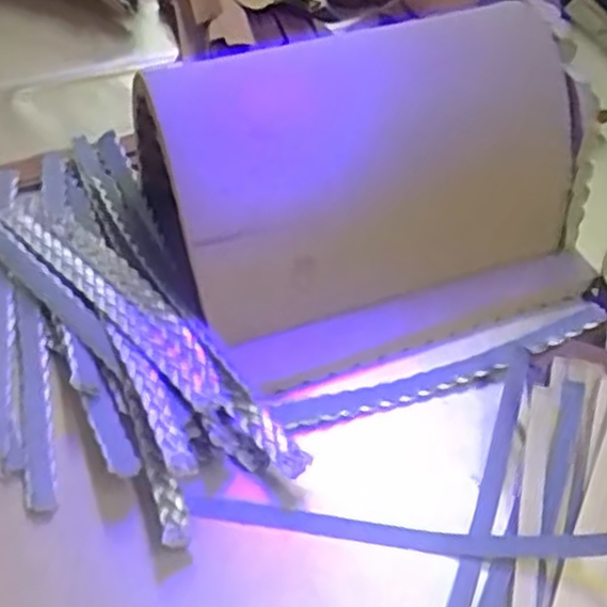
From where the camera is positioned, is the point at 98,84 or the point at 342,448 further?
the point at 98,84

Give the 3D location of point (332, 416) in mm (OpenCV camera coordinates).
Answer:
(13, 50, 370)

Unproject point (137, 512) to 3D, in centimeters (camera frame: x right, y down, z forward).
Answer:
(-6.7, 8.5, 34.1)

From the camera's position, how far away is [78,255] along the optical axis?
15.83 inches

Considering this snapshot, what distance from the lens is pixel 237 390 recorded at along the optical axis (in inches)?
13.96

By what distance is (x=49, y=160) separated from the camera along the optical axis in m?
0.465

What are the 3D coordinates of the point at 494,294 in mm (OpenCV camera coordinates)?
(95, -4, 409)

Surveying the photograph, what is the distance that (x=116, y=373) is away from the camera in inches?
14.31

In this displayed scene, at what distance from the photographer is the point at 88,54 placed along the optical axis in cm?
55.6

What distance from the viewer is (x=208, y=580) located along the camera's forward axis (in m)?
0.327

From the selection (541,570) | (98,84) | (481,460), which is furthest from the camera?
(98,84)

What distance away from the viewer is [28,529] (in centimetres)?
34.2

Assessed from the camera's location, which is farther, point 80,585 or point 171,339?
point 171,339

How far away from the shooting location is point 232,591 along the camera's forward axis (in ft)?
1.068

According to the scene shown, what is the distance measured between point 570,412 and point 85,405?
0.676ft

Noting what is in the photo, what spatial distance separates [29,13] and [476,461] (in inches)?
17.48

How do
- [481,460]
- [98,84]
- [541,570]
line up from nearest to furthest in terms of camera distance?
[541,570], [481,460], [98,84]

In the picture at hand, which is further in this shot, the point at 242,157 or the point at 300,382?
the point at 300,382

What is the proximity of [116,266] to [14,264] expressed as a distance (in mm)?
51

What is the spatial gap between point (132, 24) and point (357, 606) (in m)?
0.424

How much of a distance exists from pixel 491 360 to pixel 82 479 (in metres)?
0.189

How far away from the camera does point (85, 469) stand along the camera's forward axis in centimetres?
35.4

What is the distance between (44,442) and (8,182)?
15.9 cm
